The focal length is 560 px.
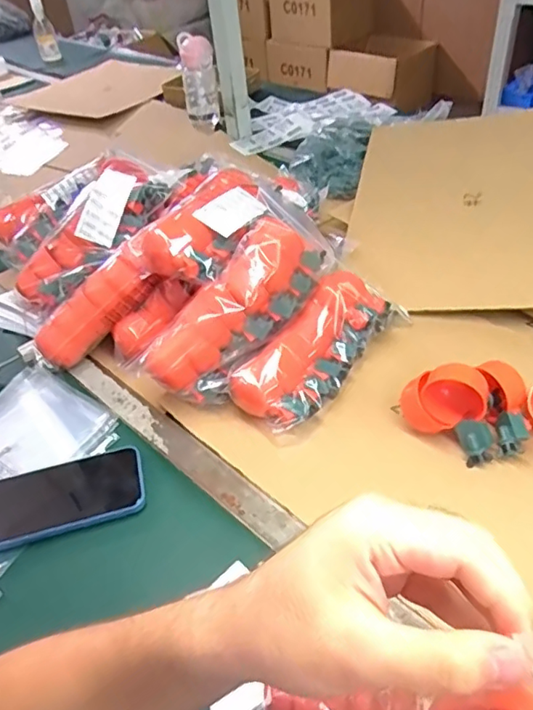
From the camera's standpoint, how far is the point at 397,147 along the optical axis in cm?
97.8

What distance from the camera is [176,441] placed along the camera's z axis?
62.1cm

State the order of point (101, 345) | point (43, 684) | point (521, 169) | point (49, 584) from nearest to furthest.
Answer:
1. point (43, 684)
2. point (49, 584)
3. point (101, 345)
4. point (521, 169)

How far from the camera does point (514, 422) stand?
565 mm

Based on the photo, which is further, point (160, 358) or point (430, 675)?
point (160, 358)

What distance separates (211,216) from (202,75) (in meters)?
0.80

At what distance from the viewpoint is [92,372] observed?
0.72m

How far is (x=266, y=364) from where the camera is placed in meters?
0.62

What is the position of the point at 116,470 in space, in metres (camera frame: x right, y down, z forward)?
(-0.157, 0.122, 0.585)

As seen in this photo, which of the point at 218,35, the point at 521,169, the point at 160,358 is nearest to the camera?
the point at 160,358

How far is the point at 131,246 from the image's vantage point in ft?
2.24

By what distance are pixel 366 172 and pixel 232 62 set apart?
40.9 cm

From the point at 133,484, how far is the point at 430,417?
313mm

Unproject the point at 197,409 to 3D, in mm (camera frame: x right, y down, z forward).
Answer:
(-81, 64, 654)

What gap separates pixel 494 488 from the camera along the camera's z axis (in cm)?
54.6

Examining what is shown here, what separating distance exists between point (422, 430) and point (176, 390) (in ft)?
0.89

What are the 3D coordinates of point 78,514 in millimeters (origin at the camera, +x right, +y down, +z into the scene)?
(-187, 159, 556)

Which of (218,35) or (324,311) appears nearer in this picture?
(324,311)

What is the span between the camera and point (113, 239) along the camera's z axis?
0.74 meters

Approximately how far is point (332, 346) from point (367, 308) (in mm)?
65

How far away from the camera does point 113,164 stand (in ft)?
2.51

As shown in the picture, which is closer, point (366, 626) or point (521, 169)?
point (366, 626)

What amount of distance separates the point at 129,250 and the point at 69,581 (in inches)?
14.89
